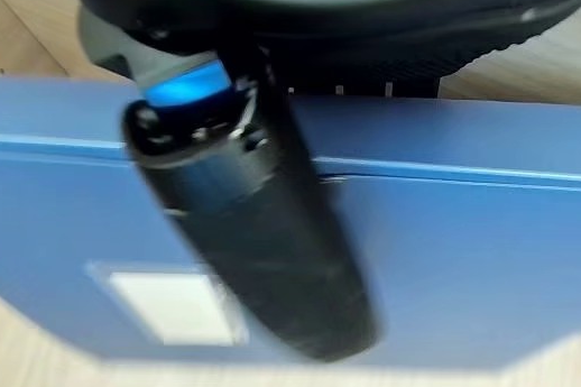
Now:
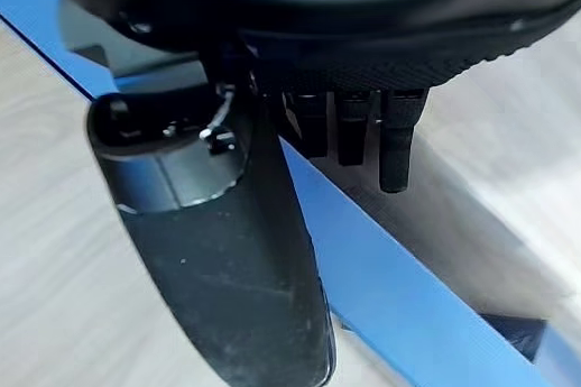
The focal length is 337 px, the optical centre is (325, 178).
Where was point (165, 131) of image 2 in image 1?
on the gripper
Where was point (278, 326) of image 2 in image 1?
on the gripper
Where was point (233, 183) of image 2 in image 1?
moved
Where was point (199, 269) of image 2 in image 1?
on the gripper
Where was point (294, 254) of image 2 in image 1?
on the gripper
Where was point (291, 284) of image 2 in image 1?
on the gripper
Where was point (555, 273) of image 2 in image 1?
out of view
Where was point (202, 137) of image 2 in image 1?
moved
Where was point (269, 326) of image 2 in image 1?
on the gripper
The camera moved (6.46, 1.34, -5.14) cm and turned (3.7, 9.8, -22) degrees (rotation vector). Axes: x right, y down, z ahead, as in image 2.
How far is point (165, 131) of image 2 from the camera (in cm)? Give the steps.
Same point in image 1: it moves with the camera, so can't triangulate
Estimated depth: about 5.6 cm
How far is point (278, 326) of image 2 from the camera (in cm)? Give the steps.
Same point in image 1: it moves with the camera, so can't triangulate
Estimated depth: about 7.4 cm
